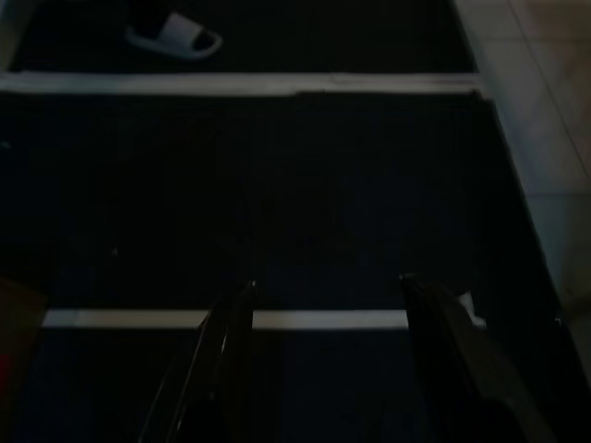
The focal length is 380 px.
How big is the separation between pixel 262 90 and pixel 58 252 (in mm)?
362

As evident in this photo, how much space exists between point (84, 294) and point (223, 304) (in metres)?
0.41

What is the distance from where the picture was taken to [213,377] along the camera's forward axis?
6.9 cm

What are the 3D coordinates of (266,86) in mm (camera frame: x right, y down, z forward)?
(-46, -207, 591)

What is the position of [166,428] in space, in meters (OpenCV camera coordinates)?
(-0.021, 0.035, 0.061)

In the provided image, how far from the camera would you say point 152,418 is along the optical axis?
6.3 cm

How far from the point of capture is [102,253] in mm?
447

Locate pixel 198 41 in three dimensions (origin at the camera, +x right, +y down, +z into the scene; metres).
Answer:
(-0.167, -0.299, 0.637)

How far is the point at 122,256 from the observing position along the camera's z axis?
17.57 inches

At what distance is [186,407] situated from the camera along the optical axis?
0.06m

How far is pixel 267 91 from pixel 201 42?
16.3 centimetres

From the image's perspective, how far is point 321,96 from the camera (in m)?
0.58

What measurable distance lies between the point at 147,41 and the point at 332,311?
0.55m

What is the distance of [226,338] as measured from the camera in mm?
78

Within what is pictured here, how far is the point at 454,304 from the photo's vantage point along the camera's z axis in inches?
3.31

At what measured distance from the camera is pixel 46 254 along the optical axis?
0.44 meters
